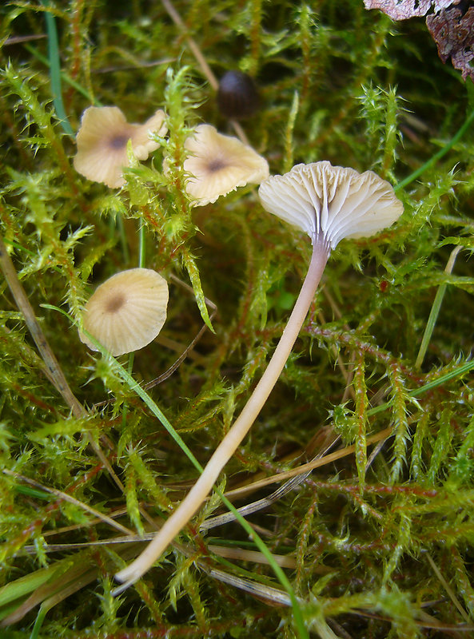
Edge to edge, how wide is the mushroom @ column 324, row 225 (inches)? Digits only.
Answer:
0.5
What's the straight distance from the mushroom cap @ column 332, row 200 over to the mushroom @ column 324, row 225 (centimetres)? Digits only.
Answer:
0.3
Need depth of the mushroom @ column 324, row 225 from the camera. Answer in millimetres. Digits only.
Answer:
64
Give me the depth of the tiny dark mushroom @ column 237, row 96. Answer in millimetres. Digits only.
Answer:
77
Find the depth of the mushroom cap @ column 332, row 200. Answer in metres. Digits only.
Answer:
0.063
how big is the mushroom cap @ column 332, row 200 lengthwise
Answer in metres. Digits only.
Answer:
0.015
